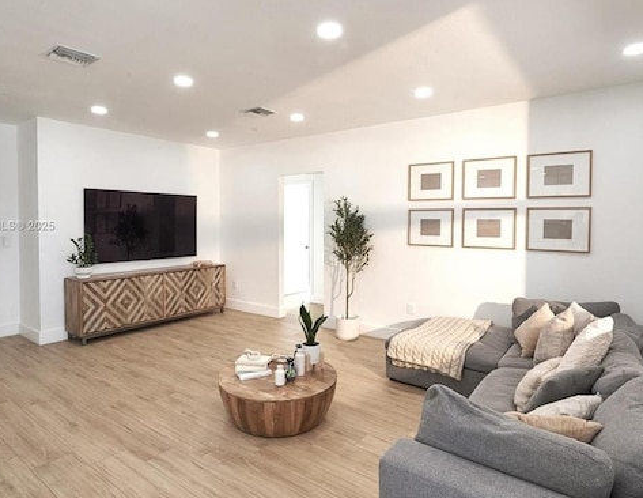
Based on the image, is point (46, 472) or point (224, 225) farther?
point (224, 225)

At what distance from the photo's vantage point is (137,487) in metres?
2.19

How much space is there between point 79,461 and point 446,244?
3662 mm

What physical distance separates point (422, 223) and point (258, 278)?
2661 millimetres

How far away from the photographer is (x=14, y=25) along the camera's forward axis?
221 cm

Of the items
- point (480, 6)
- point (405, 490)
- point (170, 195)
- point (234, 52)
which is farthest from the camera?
point (170, 195)

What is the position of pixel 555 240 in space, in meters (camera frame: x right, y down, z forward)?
(2.17, -0.09, 3.79)

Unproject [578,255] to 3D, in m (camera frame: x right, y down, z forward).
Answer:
(2.32, 0.05, 3.70)

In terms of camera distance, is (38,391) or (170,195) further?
(170,195)

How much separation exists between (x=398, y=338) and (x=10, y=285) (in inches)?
184

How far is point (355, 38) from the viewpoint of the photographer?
244 cm

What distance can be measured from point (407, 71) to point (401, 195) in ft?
5.98

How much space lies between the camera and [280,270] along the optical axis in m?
5.82

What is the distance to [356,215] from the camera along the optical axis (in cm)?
491

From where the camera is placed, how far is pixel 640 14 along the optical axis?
2.19 metres

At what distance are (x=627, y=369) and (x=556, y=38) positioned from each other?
1.96 m

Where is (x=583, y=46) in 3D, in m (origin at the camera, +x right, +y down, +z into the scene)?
(1.72, -1.34, 2.61)

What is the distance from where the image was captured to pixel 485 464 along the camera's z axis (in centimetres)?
135

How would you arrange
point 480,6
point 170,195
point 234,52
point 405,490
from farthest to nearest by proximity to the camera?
1. point 170,195
2. point 234,52
3. point 480,6
4. point 405,490

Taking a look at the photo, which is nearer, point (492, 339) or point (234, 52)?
point (234, 52)

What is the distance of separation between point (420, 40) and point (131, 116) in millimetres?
3262

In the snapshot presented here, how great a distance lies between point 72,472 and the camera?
2.28 meters

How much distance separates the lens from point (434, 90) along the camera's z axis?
138 inches
